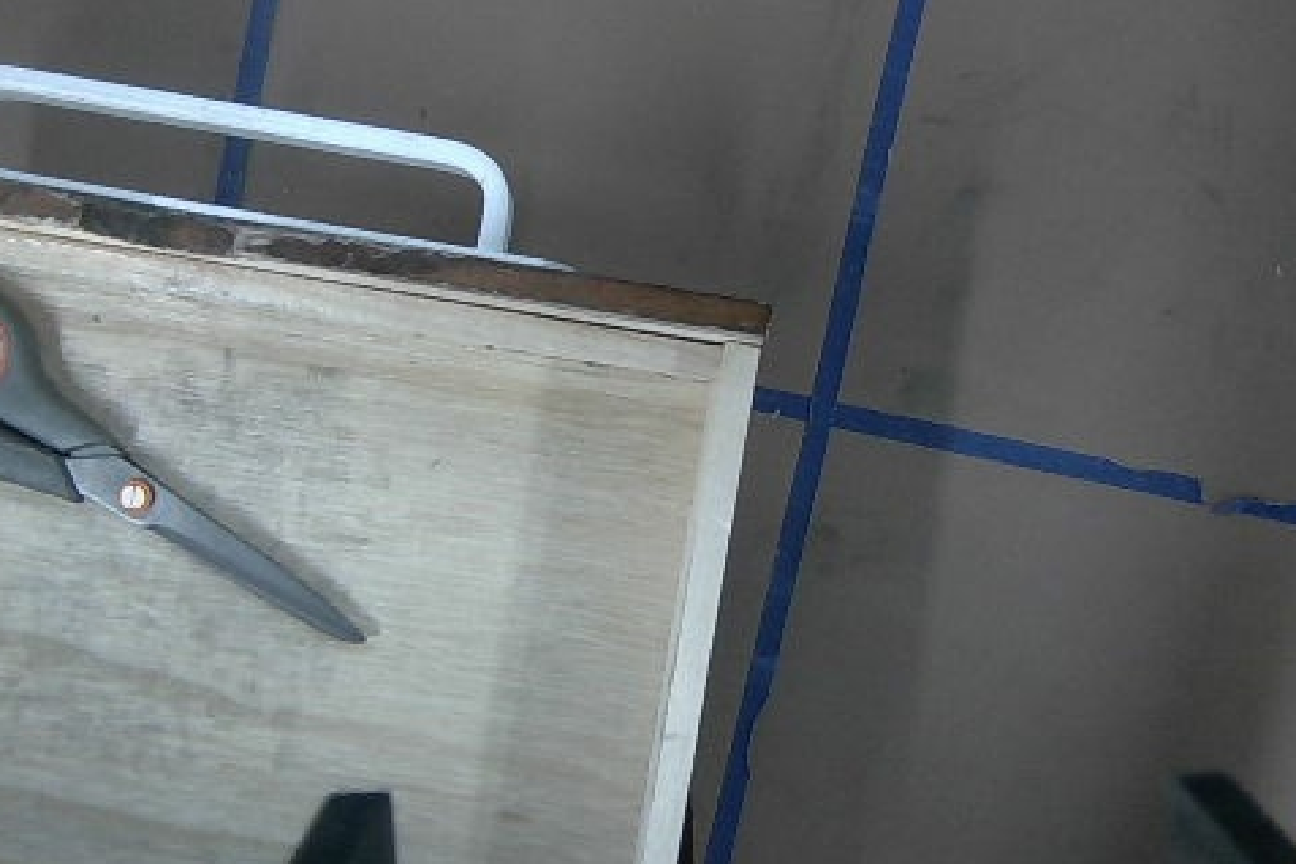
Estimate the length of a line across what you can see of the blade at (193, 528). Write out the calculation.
Actual span ≈ 9.3 cm
Endpoints: (72, 459), (344, 615)
Span in pixels = √((344 - 72)² + (615 - 459)²) = 314 px
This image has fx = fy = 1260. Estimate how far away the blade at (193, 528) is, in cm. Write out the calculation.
Depth = focal length × actual span / span in pixels = 1260 × 9.3 / 314 = 37.3 cm
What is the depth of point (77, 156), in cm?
48.8
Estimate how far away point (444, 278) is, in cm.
32.4
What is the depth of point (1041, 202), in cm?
48.5
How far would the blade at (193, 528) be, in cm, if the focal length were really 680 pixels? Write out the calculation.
Depth = focal length × actual span / span in pixels = 680 × 9.3 / 314 = 20.1 cm
